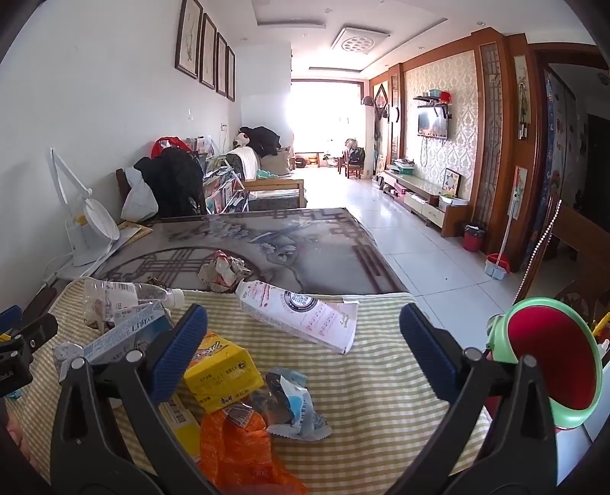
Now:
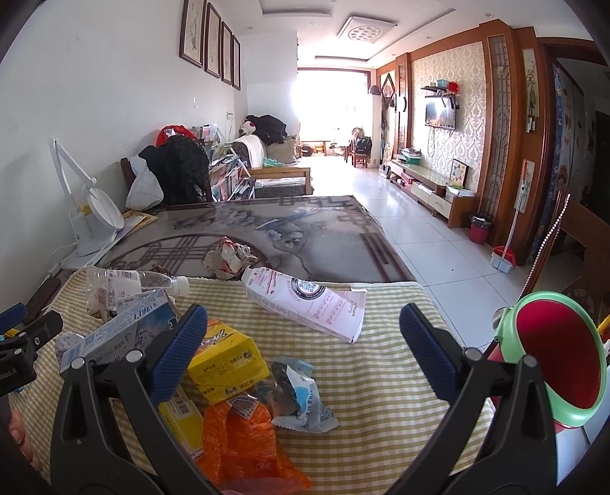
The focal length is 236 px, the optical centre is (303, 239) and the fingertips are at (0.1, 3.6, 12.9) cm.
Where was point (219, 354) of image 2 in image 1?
[215, 365]
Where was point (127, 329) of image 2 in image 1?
[125, 340]
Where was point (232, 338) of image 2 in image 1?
[227, 350]
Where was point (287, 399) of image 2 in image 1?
[281, 408]
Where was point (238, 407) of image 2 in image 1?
[234, 415]
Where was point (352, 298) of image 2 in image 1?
[344, 310]
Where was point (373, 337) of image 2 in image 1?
[365, 347]
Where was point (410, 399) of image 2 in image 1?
[402, 407]
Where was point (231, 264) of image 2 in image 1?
[226, 277]
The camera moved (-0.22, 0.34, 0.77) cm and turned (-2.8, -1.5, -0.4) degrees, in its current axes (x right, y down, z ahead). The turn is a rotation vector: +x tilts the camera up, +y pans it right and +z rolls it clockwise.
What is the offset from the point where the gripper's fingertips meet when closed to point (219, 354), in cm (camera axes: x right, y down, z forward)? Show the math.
In image 1: (215, 365)
Lens distortion: too large to triangulate
Estimated depth ≈ 14.4 cm
Right of the camera ≈ -5.9 cm
Down from the camera ≈ 8.2 cm
From the fingertips = (right, down, depth) - fingertips = (-5.9, 8.2, 14.4) - (0.1, 3.6, 12.9) = (-6.0, 4.6, 1.5) cm
Would the fingertips close on that exact spot? no
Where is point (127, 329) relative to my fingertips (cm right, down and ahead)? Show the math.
In image 1: (125, 340)
Lens distortion: too large to triangulate
Estimated depth ≈ 14.4 cm
Right of the camera ≈ -14.7 cm
Down from the camera ≈ 7.5 cm
From the fingertips = (right, down, depth) - fingertips = (-14.7, 7.5, 14.4) - (0.1, 3.6, 12.9) = (-14.8, 3.9, 1.5) cm
Would the fingertips close on that exact spot? no
